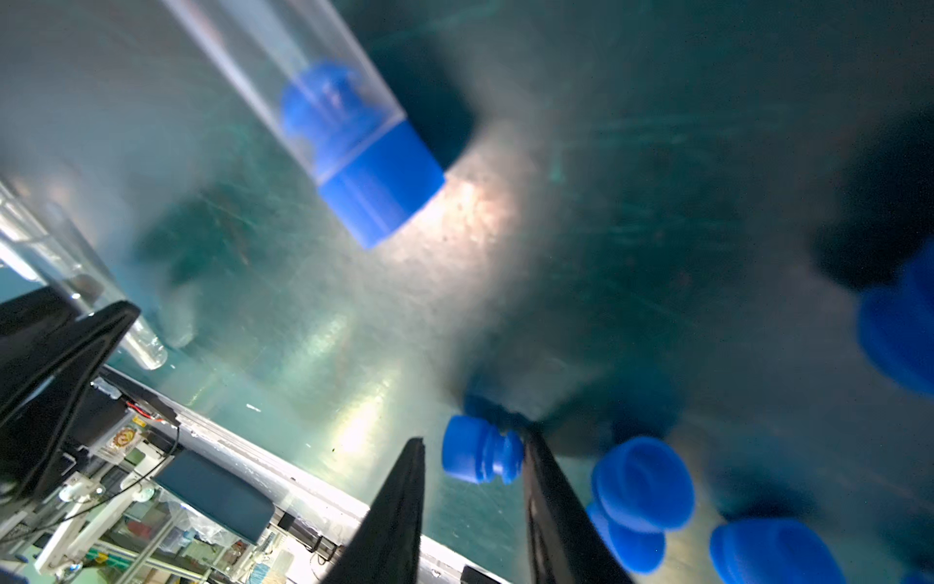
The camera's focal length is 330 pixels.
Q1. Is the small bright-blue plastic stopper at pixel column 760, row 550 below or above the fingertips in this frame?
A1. Below.

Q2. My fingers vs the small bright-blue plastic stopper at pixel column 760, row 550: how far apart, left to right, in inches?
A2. 2.3 in right.

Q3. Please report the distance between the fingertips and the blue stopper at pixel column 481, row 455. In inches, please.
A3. 0.4 in.

